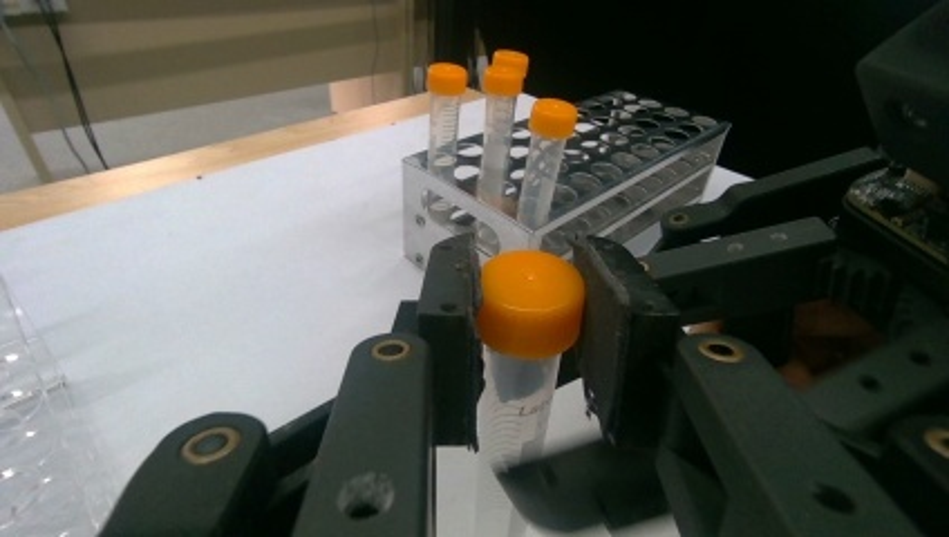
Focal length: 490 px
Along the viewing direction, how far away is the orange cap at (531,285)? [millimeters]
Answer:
90 millimeters
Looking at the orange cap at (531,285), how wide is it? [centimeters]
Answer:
1.9 centimeters
